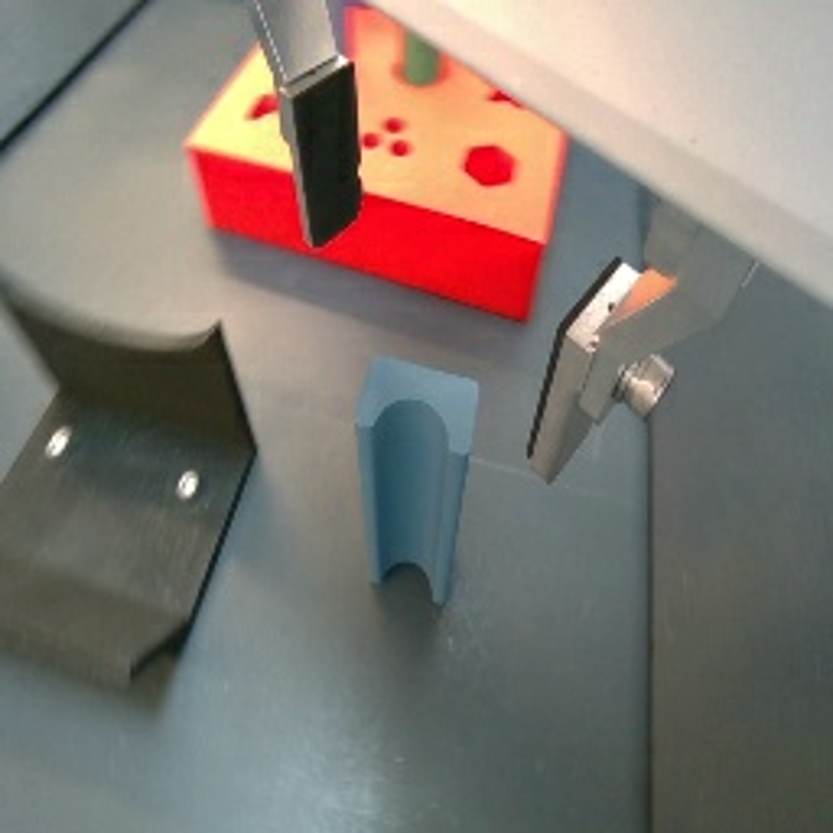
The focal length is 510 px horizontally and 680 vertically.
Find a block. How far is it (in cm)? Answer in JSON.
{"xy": [414, 427], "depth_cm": 17.9}
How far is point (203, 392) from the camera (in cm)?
24.4
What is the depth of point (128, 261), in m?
0.34
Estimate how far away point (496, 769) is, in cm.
21.0
